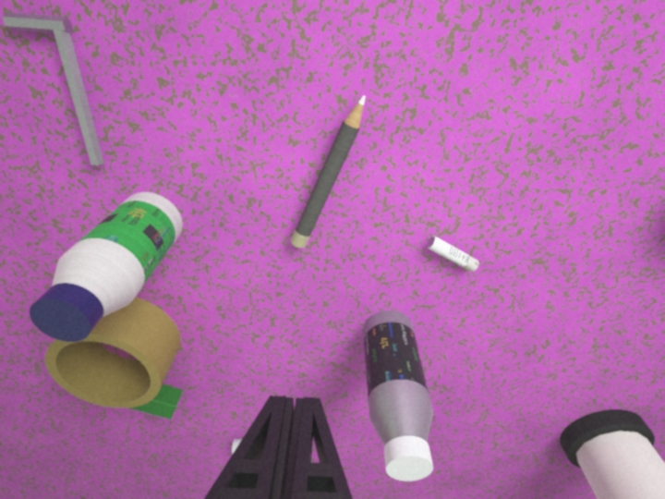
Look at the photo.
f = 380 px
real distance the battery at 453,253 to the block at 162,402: 0.317 meters
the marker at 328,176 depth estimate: 0.257 meters
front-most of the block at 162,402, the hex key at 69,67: the hex key
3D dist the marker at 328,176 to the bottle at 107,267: 0.145 meters
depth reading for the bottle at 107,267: 0.211 meters
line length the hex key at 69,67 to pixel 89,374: 0.259 meters
